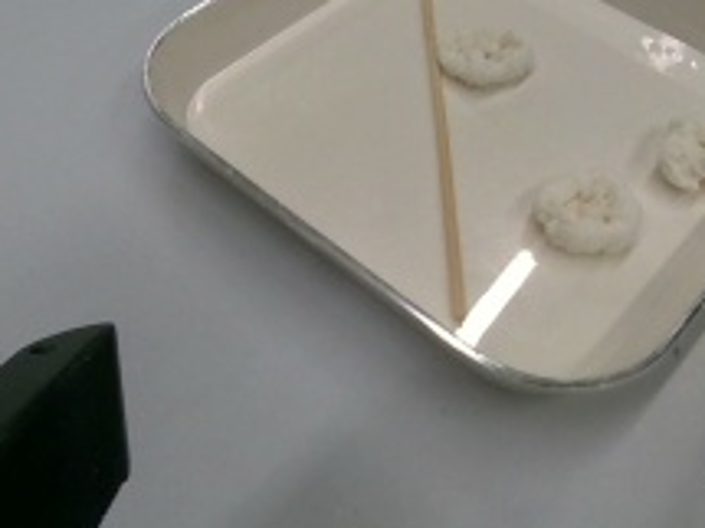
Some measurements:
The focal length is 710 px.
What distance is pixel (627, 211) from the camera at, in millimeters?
Its depth is about 176 millimeters.
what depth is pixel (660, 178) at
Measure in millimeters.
It's 195 millimeters away.
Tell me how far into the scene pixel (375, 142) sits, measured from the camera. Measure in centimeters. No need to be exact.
The camera is 20 centimeters from pixel (375, 142).
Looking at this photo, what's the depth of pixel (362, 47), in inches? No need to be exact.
9 inches or so.
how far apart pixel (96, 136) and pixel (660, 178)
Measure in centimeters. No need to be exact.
Around 15 centimeters, point to point.
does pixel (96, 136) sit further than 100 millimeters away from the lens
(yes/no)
yes
